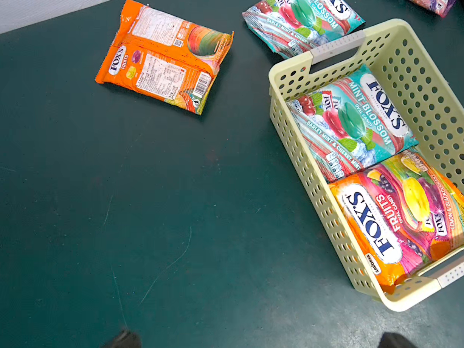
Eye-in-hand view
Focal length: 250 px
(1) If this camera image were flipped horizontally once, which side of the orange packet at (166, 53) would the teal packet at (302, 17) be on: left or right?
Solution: left
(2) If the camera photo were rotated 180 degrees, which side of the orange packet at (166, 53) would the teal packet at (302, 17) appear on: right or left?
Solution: left
